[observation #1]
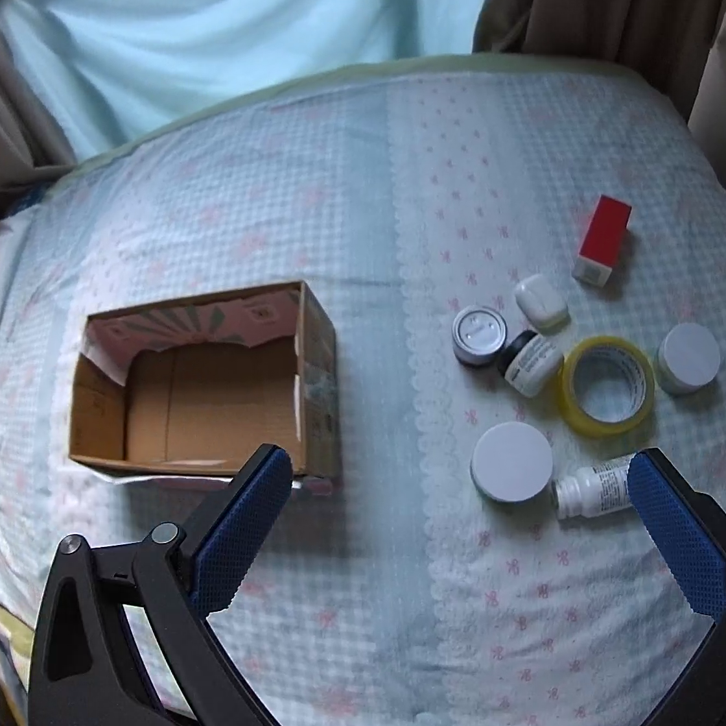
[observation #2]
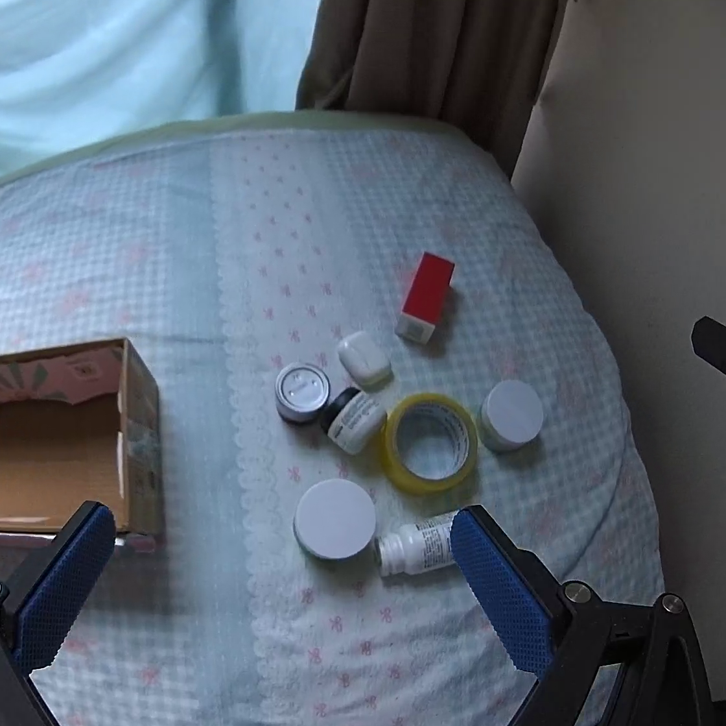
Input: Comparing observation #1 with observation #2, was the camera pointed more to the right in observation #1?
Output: No.
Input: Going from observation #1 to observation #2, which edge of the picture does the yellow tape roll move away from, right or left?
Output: Right.
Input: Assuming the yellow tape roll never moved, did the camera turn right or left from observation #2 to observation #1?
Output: Left.
